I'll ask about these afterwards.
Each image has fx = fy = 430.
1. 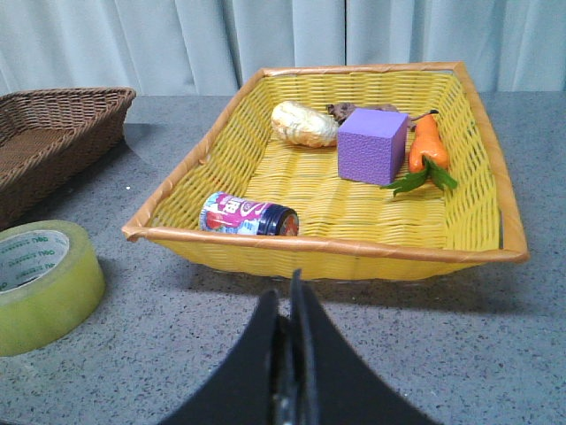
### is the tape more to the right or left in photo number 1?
left

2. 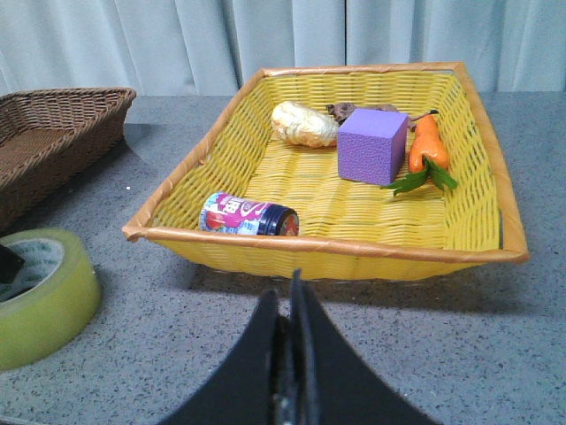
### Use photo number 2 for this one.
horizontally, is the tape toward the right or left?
left

